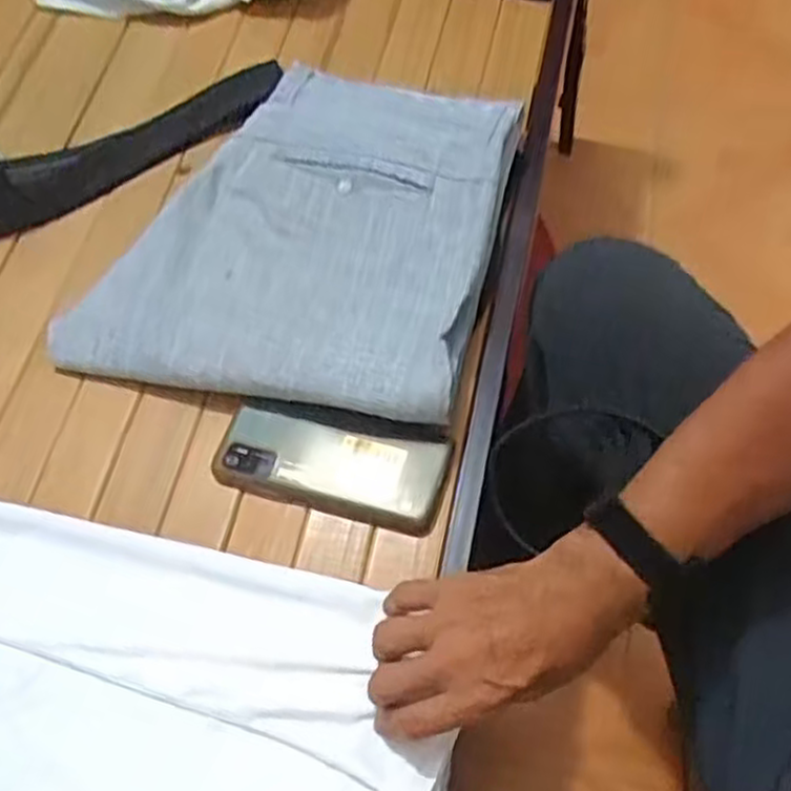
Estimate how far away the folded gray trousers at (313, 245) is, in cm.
62.2
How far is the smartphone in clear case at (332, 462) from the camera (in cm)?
56.6
